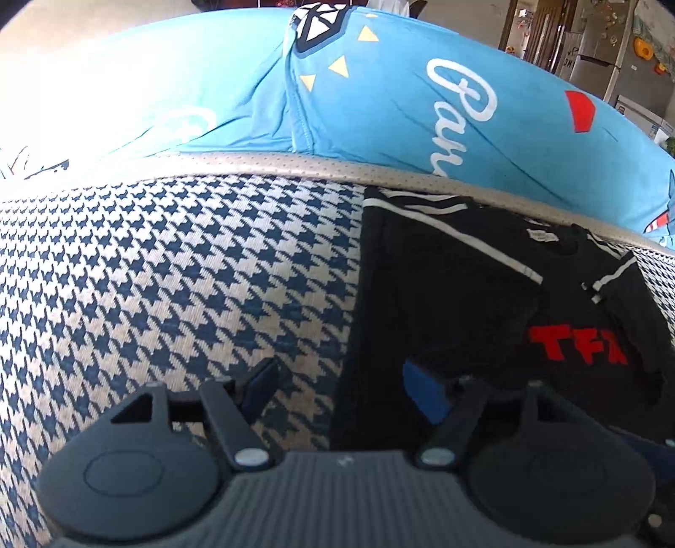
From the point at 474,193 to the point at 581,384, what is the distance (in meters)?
0.21

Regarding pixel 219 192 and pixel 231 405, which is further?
pixel 219 192

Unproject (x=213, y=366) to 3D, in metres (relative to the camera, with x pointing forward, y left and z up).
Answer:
(0.161, 0.073, -0.042)

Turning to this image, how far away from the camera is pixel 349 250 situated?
22.4 centimetres

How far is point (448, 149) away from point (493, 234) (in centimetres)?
11.4

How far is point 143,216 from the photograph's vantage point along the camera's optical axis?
226 mm

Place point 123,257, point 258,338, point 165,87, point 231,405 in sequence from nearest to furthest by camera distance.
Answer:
point 231,405 < point 258,338 < point 123,257 < point 165,87

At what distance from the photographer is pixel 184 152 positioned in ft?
0.91

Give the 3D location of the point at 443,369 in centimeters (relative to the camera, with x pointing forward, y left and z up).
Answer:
(16.6, -5.5, -4.3)

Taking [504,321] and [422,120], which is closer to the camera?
[504,321]

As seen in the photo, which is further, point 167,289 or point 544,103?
point 544,103

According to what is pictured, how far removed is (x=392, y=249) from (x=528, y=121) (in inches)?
9.52

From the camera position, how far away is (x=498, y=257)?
209 millimetres

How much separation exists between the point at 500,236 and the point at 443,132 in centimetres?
12.6

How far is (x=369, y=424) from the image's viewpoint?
0.14 meters

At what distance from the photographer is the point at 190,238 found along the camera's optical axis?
0.22 meters

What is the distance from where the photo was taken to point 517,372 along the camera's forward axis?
0.553ft

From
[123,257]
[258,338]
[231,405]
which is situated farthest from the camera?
[123,257]

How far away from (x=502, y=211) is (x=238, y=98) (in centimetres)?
28.1

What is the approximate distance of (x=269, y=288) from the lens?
0.20 m

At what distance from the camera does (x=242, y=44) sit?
22.6cm

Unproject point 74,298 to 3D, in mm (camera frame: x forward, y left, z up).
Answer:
(170, 201, -5)

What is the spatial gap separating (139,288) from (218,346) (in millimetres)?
78
